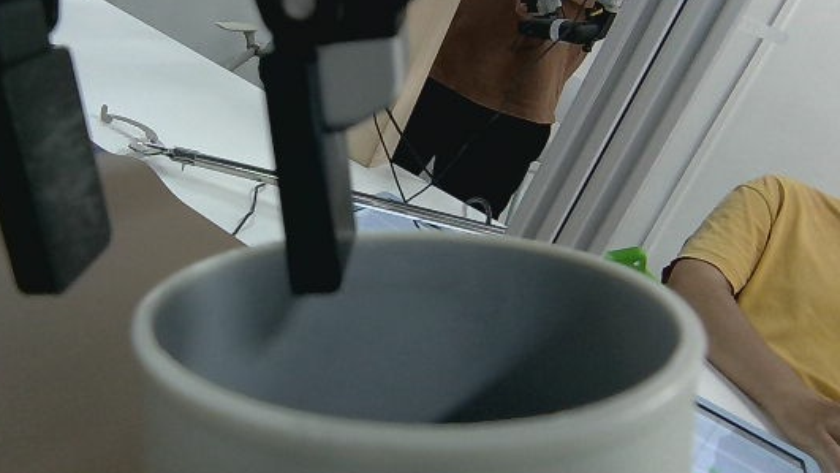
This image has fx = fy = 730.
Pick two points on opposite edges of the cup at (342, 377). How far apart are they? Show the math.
Actual size ≈ 7.7 cm
Edge pixels: (146, 377), (696, 377)
Size in the image = 696 - 146 = 550 px
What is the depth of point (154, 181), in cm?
65.9
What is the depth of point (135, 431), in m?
0.397
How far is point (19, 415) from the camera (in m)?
0.379
